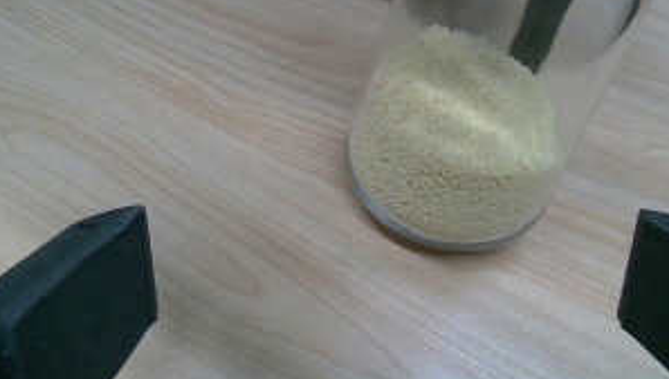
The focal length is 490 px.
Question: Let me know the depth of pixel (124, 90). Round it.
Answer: It's roughly 14 cm from the lens.

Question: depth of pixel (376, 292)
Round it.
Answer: I'd say 11 cm.

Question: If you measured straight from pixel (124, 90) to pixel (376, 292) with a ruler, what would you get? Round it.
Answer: The distance is about 9 cm.

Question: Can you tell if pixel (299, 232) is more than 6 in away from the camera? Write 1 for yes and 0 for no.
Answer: 0

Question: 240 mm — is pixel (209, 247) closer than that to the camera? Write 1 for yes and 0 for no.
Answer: 1

